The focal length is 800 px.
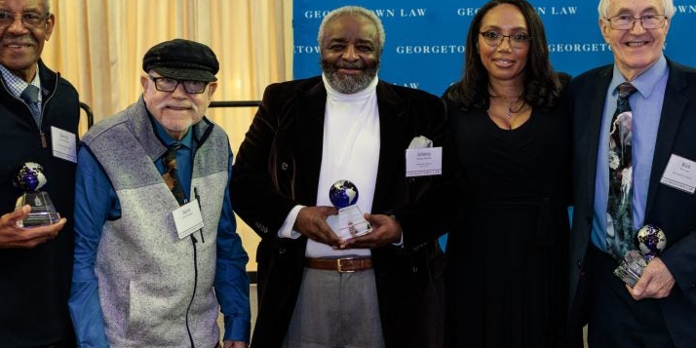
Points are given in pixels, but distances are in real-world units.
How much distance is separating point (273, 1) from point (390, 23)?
0.97m

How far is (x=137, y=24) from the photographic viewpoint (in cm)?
658

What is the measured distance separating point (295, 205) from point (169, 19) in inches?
175

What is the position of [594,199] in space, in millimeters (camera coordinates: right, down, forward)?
(807, 83, 2591)

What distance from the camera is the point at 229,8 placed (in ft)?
21.2

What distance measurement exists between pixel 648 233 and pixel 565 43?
4001 mm

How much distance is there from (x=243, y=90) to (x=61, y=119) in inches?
156

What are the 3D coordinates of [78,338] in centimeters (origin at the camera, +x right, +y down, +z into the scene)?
(-78, 48, 239)

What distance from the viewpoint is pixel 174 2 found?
6510 mm

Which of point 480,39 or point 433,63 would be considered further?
point 433,63

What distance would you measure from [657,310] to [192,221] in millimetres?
1464

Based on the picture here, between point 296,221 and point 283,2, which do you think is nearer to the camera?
point 296,221

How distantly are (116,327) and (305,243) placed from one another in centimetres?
61

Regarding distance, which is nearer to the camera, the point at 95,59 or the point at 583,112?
the point at 583,112

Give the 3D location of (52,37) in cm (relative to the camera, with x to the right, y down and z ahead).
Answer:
(-237, -110, 663)

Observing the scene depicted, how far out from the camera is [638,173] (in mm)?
2496

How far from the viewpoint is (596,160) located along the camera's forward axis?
8.46 feet

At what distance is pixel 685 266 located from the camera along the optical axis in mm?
2379

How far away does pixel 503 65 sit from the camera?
2.75 metres

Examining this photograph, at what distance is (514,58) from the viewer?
9.04ft

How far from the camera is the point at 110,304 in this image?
8.03 feet
